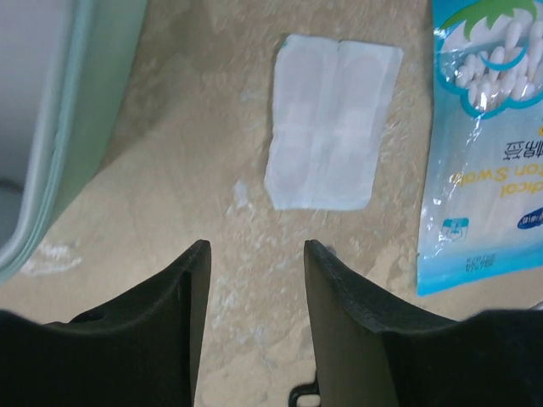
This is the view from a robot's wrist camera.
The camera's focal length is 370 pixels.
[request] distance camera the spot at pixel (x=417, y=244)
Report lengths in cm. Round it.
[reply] 23
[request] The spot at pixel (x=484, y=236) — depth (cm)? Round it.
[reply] 23
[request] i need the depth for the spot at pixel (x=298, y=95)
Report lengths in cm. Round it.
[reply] 18
